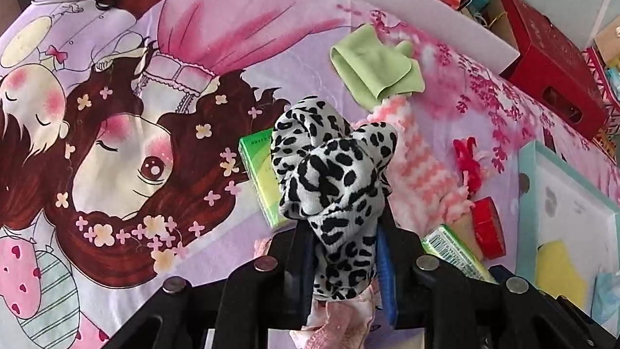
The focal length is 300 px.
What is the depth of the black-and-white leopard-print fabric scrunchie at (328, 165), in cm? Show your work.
Real span ≈ 3.6 cm
Edges: (281, 193), (384, 207)
Span in the image = √((384 - 281)² + (207 - 193)²) = 104 px
Distance = focal length · real span / span in the image = 300 · 3.6 / 104 = 10.4 cm
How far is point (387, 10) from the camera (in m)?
0.384
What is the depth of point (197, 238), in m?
0.164
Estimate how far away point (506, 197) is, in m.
0.282
